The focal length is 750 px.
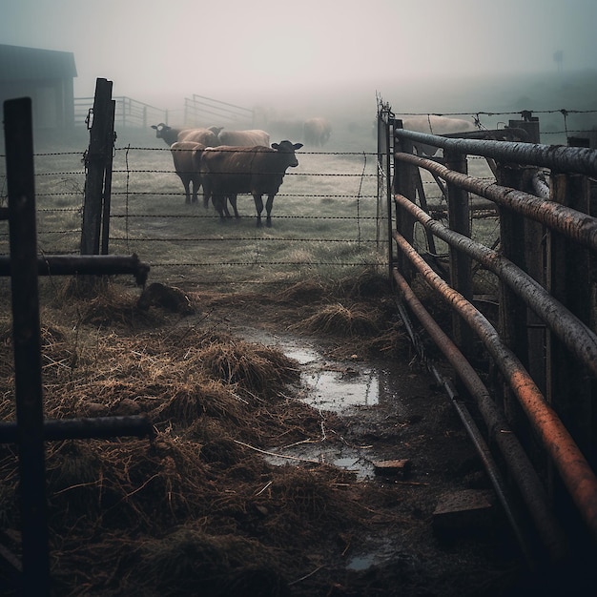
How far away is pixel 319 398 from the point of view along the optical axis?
16.5ft

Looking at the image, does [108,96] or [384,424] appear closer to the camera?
[384,424]

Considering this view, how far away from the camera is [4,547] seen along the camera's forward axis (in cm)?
257

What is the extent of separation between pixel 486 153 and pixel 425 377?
2300 mm

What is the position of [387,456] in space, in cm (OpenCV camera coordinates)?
(49, 86, 412)

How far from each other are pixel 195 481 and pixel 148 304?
3602 millimetres

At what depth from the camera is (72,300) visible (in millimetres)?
7164

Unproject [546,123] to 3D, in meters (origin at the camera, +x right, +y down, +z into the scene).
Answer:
(16.43, -11.57, 49.81)

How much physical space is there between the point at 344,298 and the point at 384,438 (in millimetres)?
2927

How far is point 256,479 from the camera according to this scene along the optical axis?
12.3 ft

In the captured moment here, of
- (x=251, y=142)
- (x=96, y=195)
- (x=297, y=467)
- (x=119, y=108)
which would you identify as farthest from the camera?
(x=119, y=108)

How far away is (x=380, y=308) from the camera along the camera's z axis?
6.82 meters

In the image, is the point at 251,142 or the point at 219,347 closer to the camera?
the point at 219,347

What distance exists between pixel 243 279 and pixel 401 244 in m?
2.73

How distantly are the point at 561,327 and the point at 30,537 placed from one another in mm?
1670

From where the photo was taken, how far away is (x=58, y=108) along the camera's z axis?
4425cm

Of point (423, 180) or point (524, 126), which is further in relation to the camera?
point (423, 180)

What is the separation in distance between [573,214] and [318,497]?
1.80 meters

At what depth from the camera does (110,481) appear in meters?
3.44

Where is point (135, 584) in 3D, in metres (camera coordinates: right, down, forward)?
(-0.60, 1.05, 2.78)

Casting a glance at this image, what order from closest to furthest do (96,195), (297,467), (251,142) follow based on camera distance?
(297,467) < (96,195) < (251,142)

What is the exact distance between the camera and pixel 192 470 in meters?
3.65

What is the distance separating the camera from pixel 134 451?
3.70 meters
